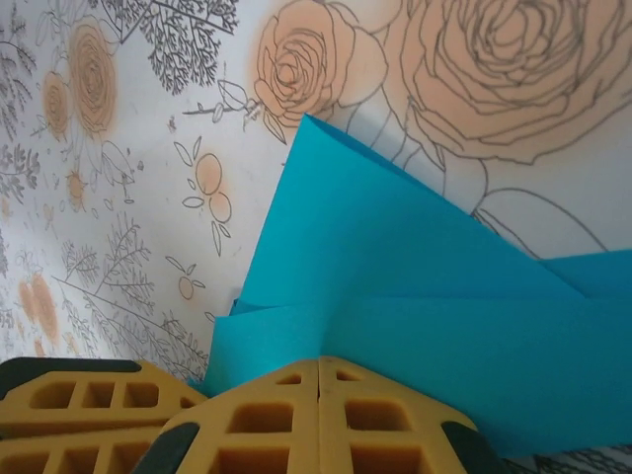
[request] In this picture, how far from the camera is the point at x=119, y=139? Use cm. Tell me briefly.
[reply] About 14.1 cm.
[request] Of the point at x=38, y=228 and the point at x=456, y=408, which is a longer way from the camera? Tell me briefly.
[reply] Probably the point at x=38, y=228.
[request] Which one is more distant from the lens: the point at x=44, y=439 or the point at x=164, y=97? Tell me briefly.
[reply] The point at x=164, y=97 is farther.
[request] Of the point at x=201, y=232 and the point at x=429, y=239, which has the smaller depth? Tell me briefly.
[reply] Looks like the point at x=429, y=239.
[request] How far is it from the point at x=38, y=228 over to the point at x=456, y=408? Use cm. Tell me briefly.
[reply] roughly 24.8 cm
